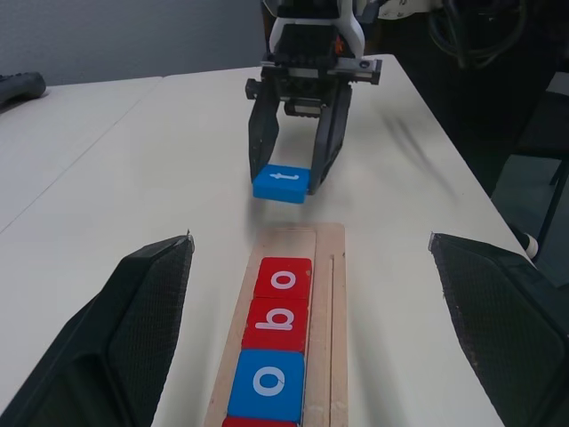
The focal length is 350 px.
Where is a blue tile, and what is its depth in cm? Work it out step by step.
Position in the image: (268, 390)
Endpoints: (233, 382), (303, 387)
Apparent size = sqrt((303 - 233)^2 + (387 - 382)^2) = 70 px
Physical size: about 3.1 cm
Distance = focal length * physical size / apparent size = 350 * 3.1 / 70 = 15.5 cm
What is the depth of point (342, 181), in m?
0.290
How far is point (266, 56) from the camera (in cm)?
22.6
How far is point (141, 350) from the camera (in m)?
0.069
